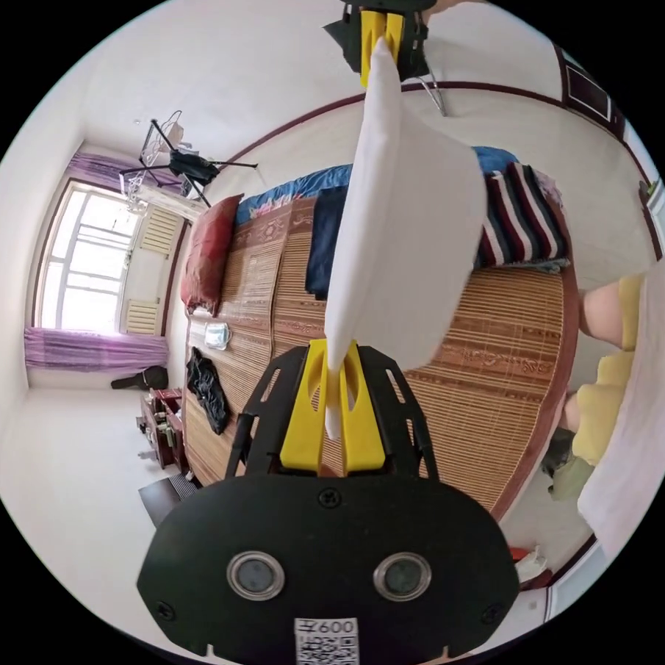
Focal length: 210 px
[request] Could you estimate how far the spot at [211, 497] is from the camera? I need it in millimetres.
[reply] 41 millimetres
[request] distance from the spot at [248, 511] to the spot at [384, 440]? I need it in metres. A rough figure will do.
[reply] 0.05 metres
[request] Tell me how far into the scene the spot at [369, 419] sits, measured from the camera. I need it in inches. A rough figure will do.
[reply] 3 inches
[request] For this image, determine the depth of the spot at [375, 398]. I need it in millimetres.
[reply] 85 millimetres
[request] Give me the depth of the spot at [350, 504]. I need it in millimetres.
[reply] 43 millimetres
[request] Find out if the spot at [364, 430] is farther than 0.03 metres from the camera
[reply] Yes
